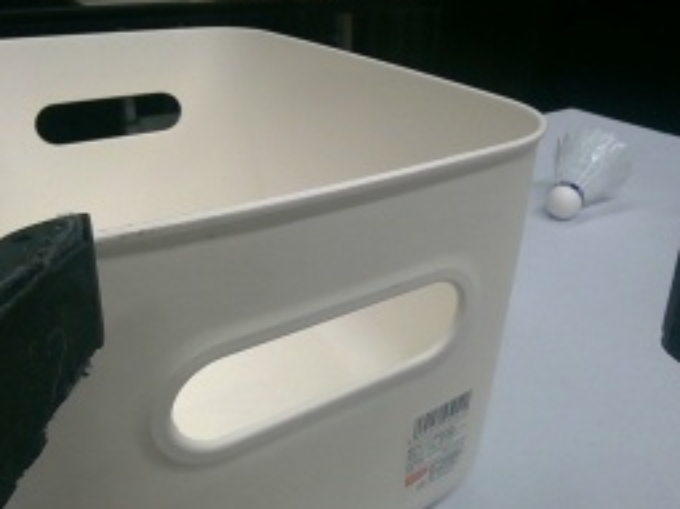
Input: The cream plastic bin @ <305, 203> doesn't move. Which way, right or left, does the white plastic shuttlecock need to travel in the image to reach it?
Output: Left.
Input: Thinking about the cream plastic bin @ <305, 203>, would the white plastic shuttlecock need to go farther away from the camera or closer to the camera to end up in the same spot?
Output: Closer.
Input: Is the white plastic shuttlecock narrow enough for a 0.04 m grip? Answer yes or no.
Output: No.
